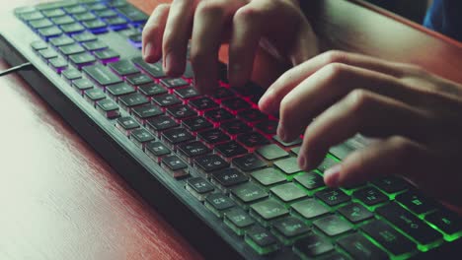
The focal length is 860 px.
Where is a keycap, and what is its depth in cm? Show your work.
Pixel: (409, 223)
Edges: (379, 207), (436, 239)
Apparent size = √((436 - 379)² + (239 - 207)²) = 65 px
True size ≈ 2.6 cm
Distance from the camera = focal length × true size / apparent size = 860 × 2.6 / 65 = 34.4 cm
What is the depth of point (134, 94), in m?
0.42
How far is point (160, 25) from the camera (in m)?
0.44
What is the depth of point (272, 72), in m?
0.48
